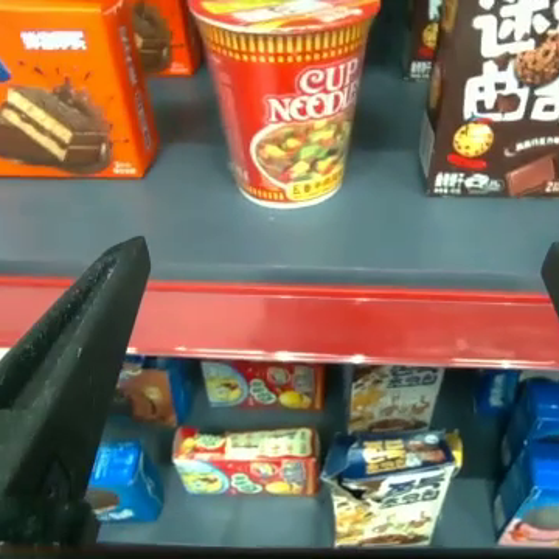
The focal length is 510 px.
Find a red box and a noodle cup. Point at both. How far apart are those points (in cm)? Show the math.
Red box: at (249, 463), depth ≈ 54.8 cm
Noodle cup: at (283, 44), depth ≈ 21.7 cm
Gap in the image plane ≈ 30.0 cm
Depth gap = 54.8 − 21.7 = 33.1 cm
Straight-line distance = √(gap in the image plane² + depth gap²) = √(30.0² + 33.1²) = 44.7 cm
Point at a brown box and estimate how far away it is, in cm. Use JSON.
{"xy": [531, 59], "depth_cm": 25.1}
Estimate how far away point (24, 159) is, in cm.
30.9
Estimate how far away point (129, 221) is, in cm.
28.4
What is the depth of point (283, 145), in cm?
26.0
